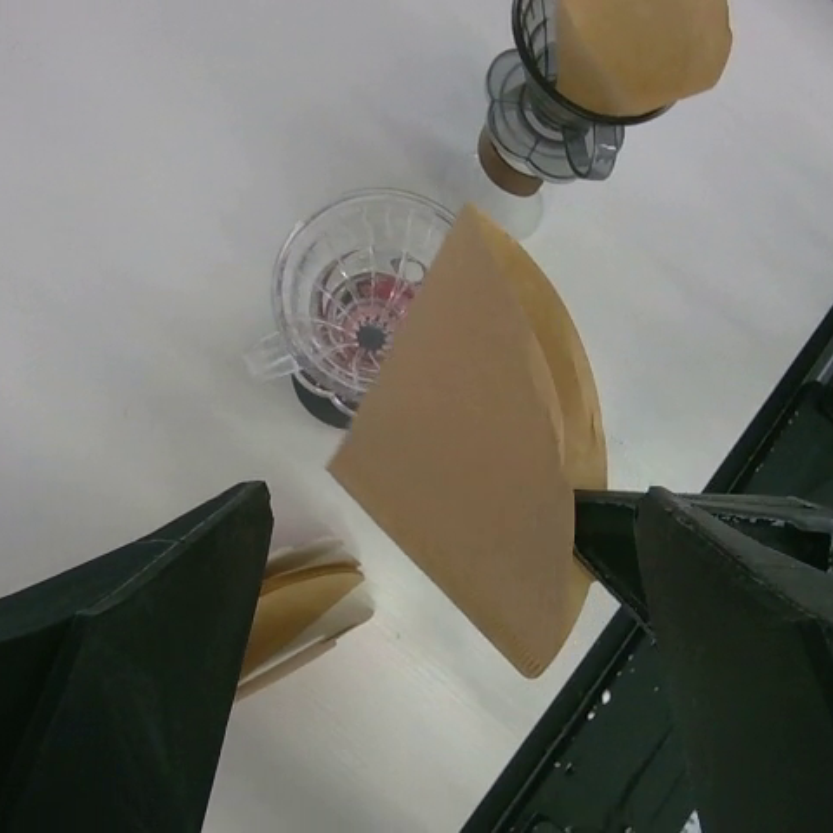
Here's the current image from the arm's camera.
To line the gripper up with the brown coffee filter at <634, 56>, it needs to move 8.8 cm right.
